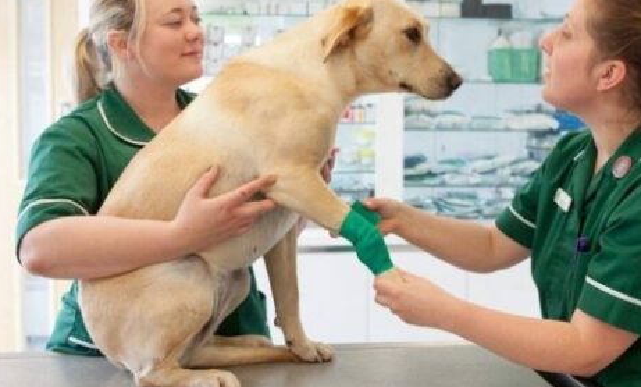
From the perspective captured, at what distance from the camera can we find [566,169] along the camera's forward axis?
147cm

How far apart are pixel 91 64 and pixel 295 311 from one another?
620mm

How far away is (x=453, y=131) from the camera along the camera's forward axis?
415 centimetres

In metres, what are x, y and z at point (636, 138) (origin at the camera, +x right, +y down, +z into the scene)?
(0.49, -0.08, 1.31)

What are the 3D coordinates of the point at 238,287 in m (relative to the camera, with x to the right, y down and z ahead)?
(-0.14, 0.16, 1.47)

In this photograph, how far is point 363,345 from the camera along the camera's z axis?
5.25 feet

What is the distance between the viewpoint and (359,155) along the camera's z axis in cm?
404

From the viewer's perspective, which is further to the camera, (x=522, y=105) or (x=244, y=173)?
(x=522, y=105)

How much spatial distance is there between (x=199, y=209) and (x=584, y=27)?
0.66m

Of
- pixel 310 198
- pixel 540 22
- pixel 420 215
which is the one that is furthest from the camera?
pixel 540 22

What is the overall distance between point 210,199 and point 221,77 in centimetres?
28

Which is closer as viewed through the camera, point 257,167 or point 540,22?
point 257,167

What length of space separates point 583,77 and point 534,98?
2885 millimetres

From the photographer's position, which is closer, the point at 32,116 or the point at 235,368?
the point at 235,368

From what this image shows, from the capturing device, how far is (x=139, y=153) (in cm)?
144

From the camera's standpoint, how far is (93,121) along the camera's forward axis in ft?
5.04

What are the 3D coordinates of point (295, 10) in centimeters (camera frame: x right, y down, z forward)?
(-12, -84, 396)

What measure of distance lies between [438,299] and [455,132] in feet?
9.77

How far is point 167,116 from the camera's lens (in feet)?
5.44

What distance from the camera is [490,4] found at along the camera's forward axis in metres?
3.99

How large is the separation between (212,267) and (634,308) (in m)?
0.64

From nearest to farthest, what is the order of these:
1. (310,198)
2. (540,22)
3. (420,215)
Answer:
(310,198) < (420,215) < (540,22)

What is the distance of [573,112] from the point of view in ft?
4.54
